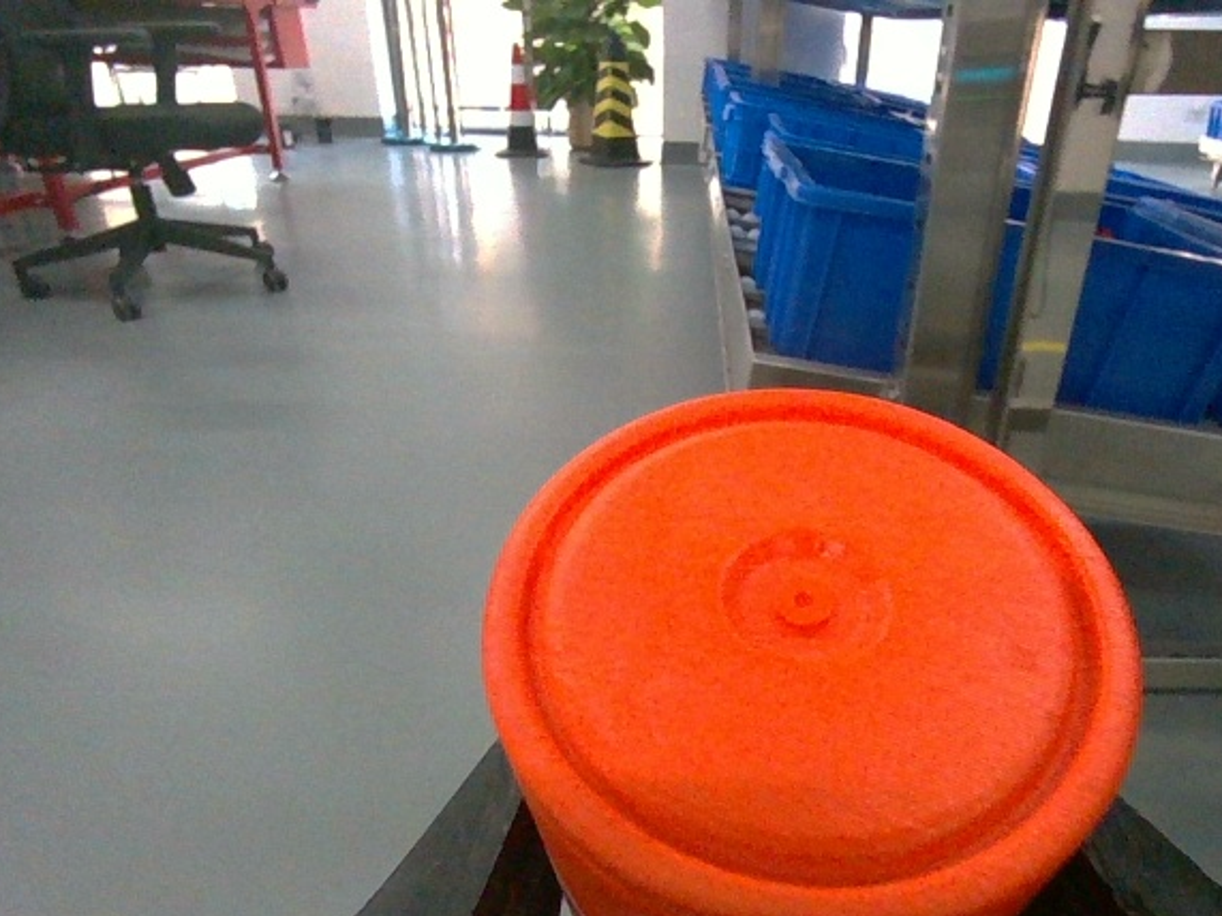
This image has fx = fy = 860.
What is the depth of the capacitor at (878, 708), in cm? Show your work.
Physical size ≈ 4.7 cm
Opposite edges: (491, 708), (1139, 708)
Size in the image = 1139 − 491 = 648 px
Distance = focal length × physical size ÷ size in the image = 860 × 4.7 ÷ 648 = 6.2 cm
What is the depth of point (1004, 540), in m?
0.07
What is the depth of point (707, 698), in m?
0.06
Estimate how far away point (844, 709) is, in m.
0.06
